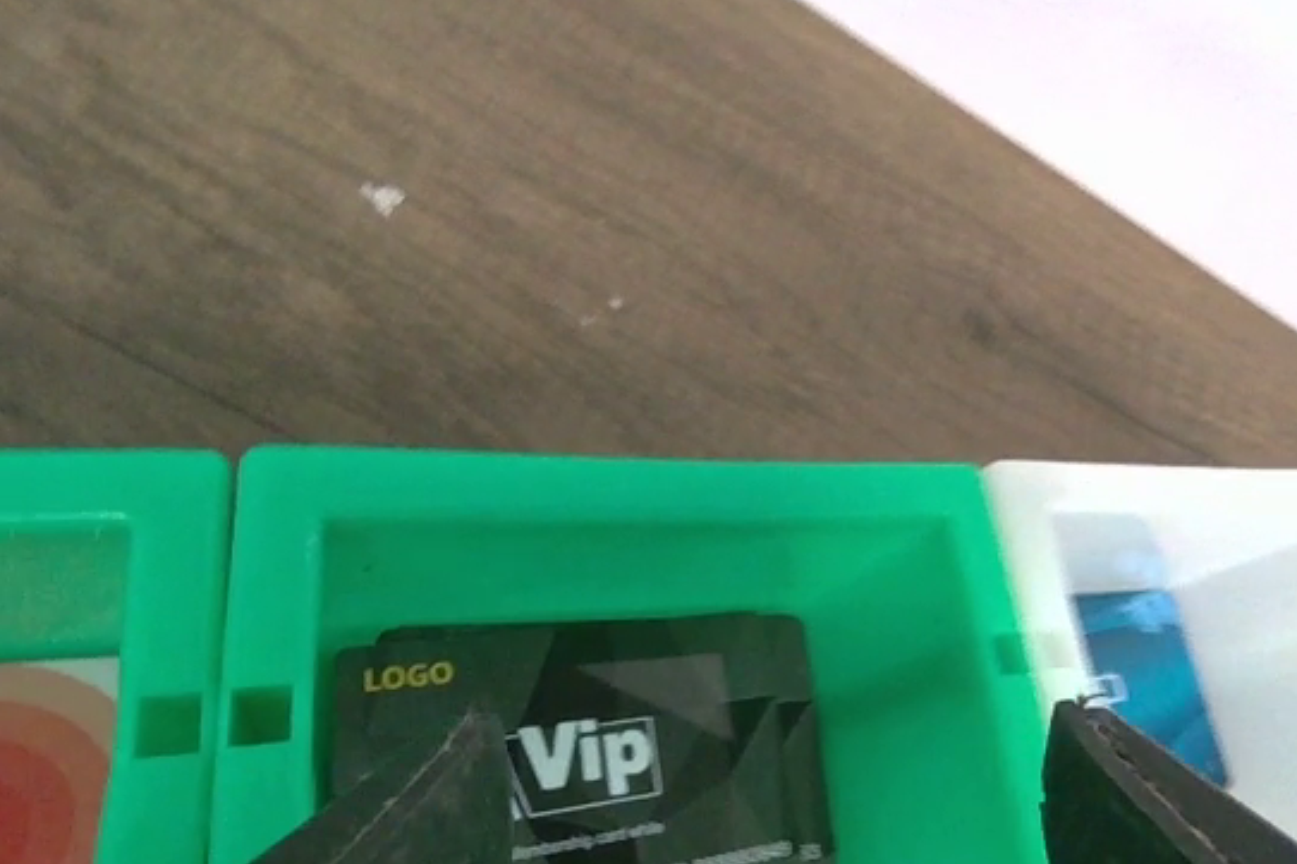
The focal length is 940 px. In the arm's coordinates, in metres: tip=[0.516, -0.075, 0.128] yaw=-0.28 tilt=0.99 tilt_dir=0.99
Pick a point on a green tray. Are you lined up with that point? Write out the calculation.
Green tray: pixel (362, 544)
Where the gripper would land if lowered vertically: (573, 838)
Offset right in the image ≈ -0.044 m
Offset up in the image ≈ 0.034 m
Image right, in the arm's axes = (cos(yaw), sin(yaw)) = (cos(-0.28), sin(-0.28)) = (0.961, -0.276)
Image up, in the arm's axes = (-sin(yaw), cos(yaw)) = (0.276, 0.961)
Move = offset right × image right + offset up × image up = -0.044 × (0.961, -0.276) + 0.034 × (0.276, 0.961) = (-0.033, 0.045) m
New position = tip + move = (0.516, -0.075) + (-0.033, 0.045) = (0.483, -0.030) m
Length of the move = √((-0.033)² + 0.045²) = 0.056 m
Lined up (within 0.02 m)? 0.056 ≥ 0.02, so no
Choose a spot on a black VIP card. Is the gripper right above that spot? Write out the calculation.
Black VIP card: pixel (664, 752)
Where the gripper would land if lowered vertically: (573, 838)
Offset right in the image ≈ 0.016 m
Offset up in the image ≈ 0.015 m
Image right, in the arm's axes = (cos(yaw), sin(yaw)) = (cos(-0.28), sin(-0.28)) = (0.961, -0.276)
Image up, in the arm's axes = (-sin(yaw), cos(yaw)) = (0.276, 0.961)
Move = offset right × image right + offset up × image up = 0.016 × (0.961, -0.276) + 0.015 × (0.276, 0.961) = (0.020, 0.010) m
New position = tip + move = (0.516, -0.075) + (0.020, 0.010) = (0.536, -0.065) m
Length of the move = √(0.020² + 0.010²) = 0.022 m
Lined up (within 0.02 m)? 0.022 ≥ 0.02, so no
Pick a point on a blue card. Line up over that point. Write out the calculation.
Blue card: pixel (1133, 628)
Where the gripper would land if lowered vertically: (573, 838)
Offset right in the image ≈ 0.146 m
Offset up in the image ≈ 0.054 m
Image right, in the arm's axes = (cos(yaw), sin(yaw)) = (cos(-0.28), sin(-0.28)) = (0.961, -0.276)
Image up, in the arm's axes = (-sin(yaw), cos(yaw)) = (0.276, 0.961)
Move = offset right × image right + offset up × image up = 0.146 × (0.961, -0.276) + 0.054 × (0.276, 0.961) = (0.155, 0.012) m
New position = tip + move = (0.516, -0.075) + (0.155, 0.012) = (0.671, -0.063) m
Length of the move = √(0.155² + 0.012²) = 0.155 m
Lined up before the move (within 0.02 m)? 0.155 ≥ 0.02, so no
